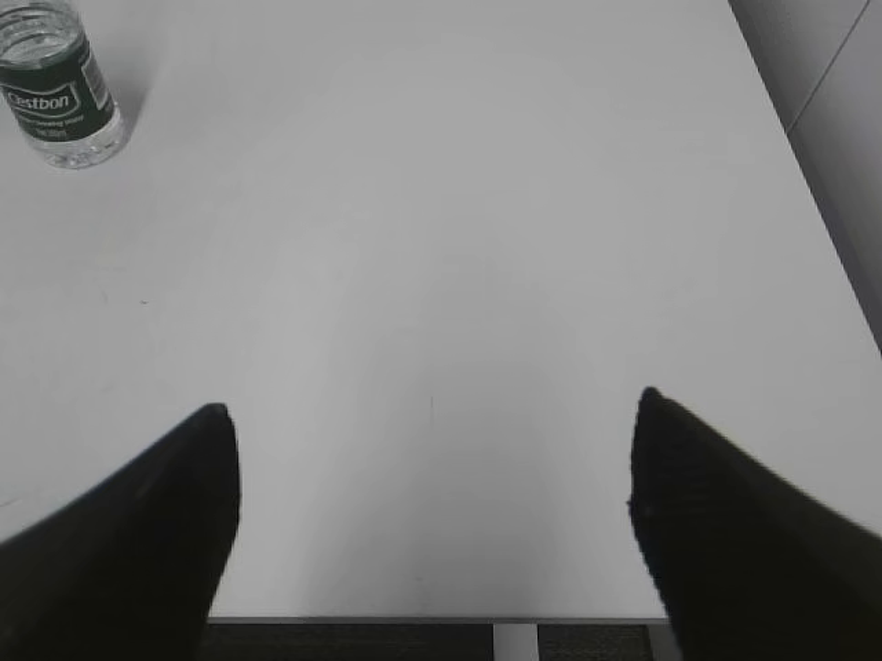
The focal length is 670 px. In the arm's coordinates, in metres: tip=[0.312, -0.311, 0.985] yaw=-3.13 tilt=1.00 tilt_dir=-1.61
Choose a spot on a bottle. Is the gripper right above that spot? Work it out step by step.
Bottle: at (53, 88)
Where the gripper would land: (394, 624)
Offset right in the picture ~ -0.201 m
Offset up in the picture ~ 0.272 m
Picture right, in the arm's axes = (cos(yaw), sin(yaw)) = (cos(-3.13), sin(-3.13)) = (-1.000, -0.012)
Picture up, in the arm's axes = (-sin(yaw), cos(yaw)) = (0.012, -1.000)
Move = offset right * picture right + offset up * picture up = -0.201 * (-1.000, -0.012) + 0.272 * (0.012, -1.000) = (0.204, -0.270) m
Goal = tip + move = (0.312, -0.311) + (0.204, -0.270) = (0.516, -0.581) m
Length of the move = sqrt(0.204**2 + (-0.270)**2) = 0.338 m
Lined up (within 0.02 m)? 0.338 >= 0.02, so no
